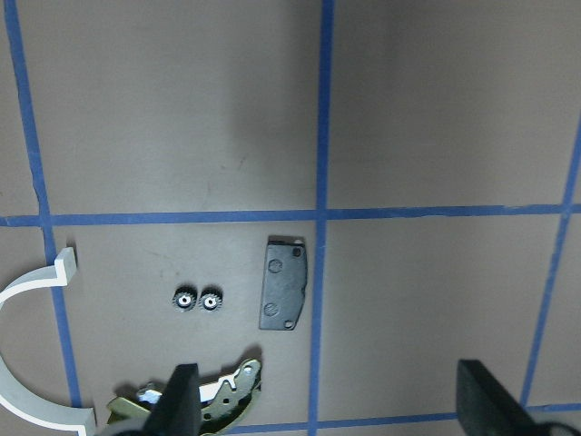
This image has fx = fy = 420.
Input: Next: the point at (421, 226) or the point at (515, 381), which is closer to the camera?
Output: The point at (421, 226)
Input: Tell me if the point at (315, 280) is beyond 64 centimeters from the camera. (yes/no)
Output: No
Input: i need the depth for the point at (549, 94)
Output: 39.5 centimeters
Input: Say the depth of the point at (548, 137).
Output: 40.7 centimeters
